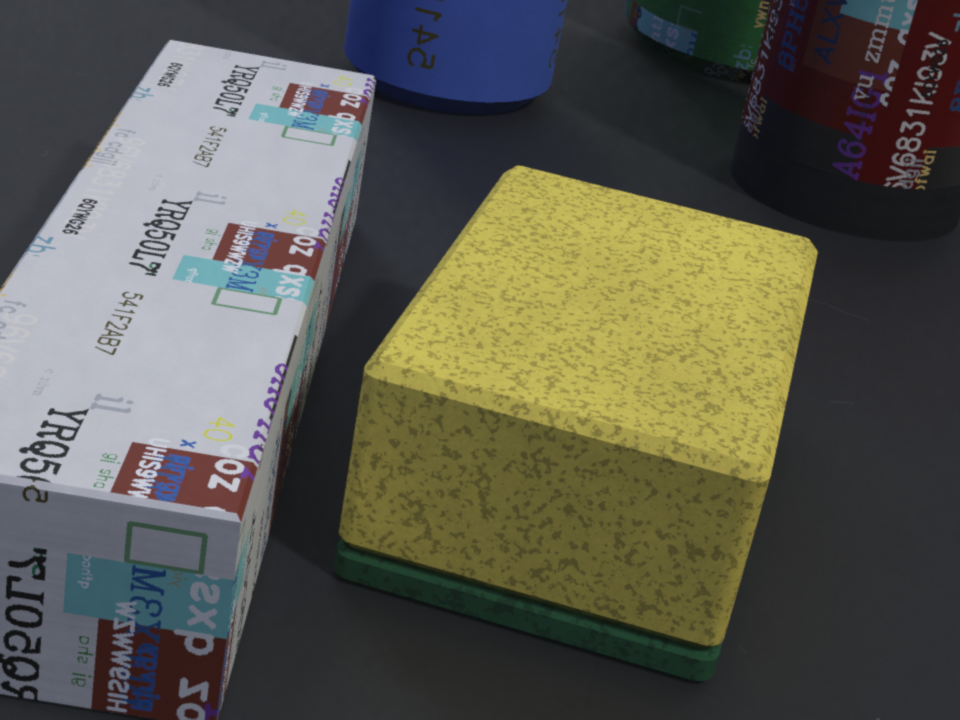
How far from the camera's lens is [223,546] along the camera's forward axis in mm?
234

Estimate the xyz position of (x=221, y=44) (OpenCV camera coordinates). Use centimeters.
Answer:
(-7.5, -9.1, 50.9)

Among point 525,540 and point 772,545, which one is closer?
point 525,540

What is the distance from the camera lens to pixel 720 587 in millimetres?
269

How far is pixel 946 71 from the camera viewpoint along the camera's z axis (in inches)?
17.29

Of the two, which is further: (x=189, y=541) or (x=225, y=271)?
(x=225, y=271)

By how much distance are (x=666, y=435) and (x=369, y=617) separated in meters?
0.06

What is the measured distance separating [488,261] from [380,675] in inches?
3.11

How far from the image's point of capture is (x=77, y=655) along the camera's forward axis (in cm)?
24.4

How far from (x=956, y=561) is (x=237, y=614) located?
14.1 cm

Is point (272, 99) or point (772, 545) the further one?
point (272, 99)

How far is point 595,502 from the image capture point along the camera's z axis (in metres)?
0.27

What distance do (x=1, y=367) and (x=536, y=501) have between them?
8.2 centimetres

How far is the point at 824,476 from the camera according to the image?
1.128 ft

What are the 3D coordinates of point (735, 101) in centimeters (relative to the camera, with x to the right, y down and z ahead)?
(7.9, -8.0, 54.2)

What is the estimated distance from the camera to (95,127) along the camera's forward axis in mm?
438

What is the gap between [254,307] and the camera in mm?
286

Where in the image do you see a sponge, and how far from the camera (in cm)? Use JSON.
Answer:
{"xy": [580, 421], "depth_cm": 26.4}
